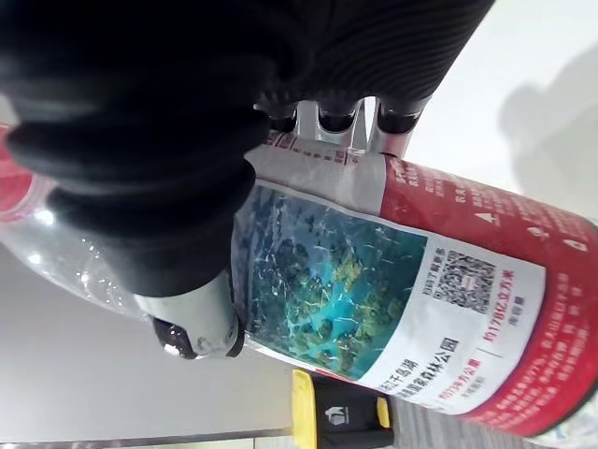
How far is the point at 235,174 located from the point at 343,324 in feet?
0.163

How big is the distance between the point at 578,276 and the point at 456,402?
0.154ft

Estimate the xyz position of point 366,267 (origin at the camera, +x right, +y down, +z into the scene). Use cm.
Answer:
(2.0, 0.9, 7.5)

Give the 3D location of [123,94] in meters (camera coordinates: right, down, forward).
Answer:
(-0.022, -0.018, 0.037)

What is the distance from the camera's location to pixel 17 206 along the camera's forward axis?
8.9cm

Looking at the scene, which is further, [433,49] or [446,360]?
[446,360]

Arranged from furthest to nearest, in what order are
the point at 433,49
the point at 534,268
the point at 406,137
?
the point at 406,137
the point at 534,268
the point at 433,49

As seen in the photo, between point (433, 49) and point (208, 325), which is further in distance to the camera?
point (208, 325)

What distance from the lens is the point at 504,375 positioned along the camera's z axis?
7.4cm

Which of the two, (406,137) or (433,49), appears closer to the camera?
(433,49)

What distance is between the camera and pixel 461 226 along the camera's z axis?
75mm

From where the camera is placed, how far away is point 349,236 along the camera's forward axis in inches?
3.01

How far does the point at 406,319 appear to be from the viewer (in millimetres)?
74

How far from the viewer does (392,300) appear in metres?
0.074

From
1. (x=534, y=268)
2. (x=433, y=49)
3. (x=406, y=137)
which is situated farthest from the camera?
(x=406, y=137)

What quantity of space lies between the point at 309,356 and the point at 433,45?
8.2 cm

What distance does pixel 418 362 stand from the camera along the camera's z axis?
77 mm

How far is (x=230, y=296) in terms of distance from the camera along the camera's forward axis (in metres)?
0.080

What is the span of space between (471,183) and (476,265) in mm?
28

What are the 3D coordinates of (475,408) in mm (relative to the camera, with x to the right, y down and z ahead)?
(53, 50, 81)

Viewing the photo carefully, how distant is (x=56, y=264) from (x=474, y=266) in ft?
0.386

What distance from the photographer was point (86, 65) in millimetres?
34

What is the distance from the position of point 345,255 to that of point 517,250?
43 millimetres
